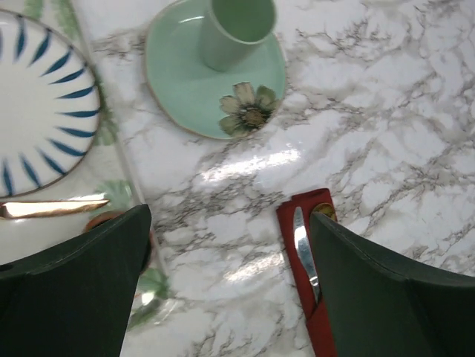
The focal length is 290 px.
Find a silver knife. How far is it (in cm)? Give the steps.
Position in the image: (300, 239)
Edges: (294, 211), (315, 300)
Size in pixels = √((315 - 294)² + (300 - 211)²) = 91 px
Real size ≈ 13.7 cm
Distance = focal length × real size / size in pixels = 290 × 13.7 / 91 = 43.7 cm
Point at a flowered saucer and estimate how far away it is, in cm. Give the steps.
Position in the image: (228, 104)
Edges: (146, 39), (277, 107)
Size in pixels = √((277 - 146)² + (107 - 39)²) = 148 px
Real size ≈ 19.4 cm
Distance = focal length × real size / size in pixels = 290 × 19.4 / 148 = 38.0 cm
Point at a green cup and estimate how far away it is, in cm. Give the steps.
Position in the image: (236, 26)
Edges: (200, 35), (268, 35)
Size in pixels = 268 - 200 = 68 px
Real size ≈ 8.0 cm
Distance = focal length × real size / size in pixels = 290 × 8.0 / 68 = 34.1 cm
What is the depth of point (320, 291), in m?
0.429
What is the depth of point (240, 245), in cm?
41.2
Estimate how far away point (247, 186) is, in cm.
42.0
